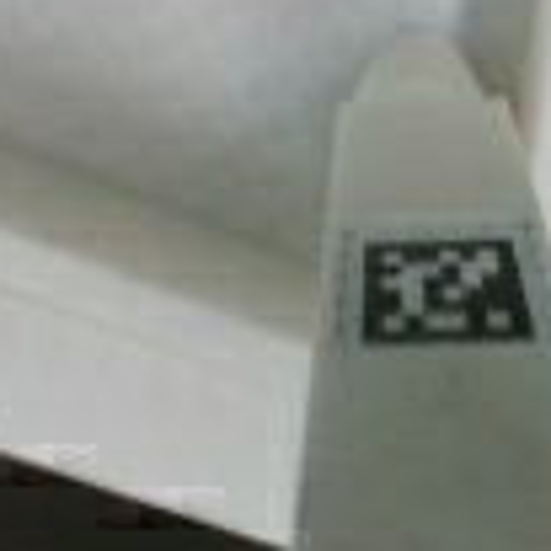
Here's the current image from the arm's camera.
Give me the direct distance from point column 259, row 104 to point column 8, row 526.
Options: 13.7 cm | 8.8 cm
8.8 cm

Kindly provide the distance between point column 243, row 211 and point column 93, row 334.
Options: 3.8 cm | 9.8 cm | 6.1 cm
3.8 cm

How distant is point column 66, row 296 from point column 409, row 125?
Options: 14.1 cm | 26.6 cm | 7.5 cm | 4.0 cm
7.5 cm

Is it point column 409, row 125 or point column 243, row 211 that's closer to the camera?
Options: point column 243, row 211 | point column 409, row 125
point column 409, row 125

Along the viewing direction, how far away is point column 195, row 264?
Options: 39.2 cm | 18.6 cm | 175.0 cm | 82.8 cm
18.6 cm

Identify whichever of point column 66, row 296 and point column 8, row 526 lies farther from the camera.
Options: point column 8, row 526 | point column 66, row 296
point column 8, row 526

